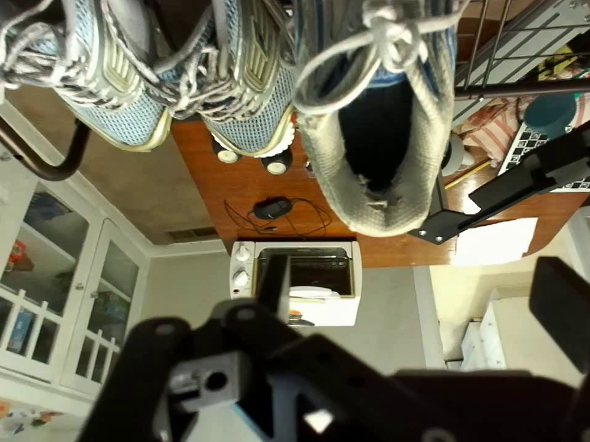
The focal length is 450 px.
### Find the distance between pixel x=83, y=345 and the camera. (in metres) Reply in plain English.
Around 2.25 metres.

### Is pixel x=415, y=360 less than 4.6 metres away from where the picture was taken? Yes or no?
yes

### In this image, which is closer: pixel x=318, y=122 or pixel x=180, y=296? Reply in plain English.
Pixel x=318, y=122 sits closer.

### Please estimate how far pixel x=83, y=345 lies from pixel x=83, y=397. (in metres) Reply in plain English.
roughly 0.24 metres

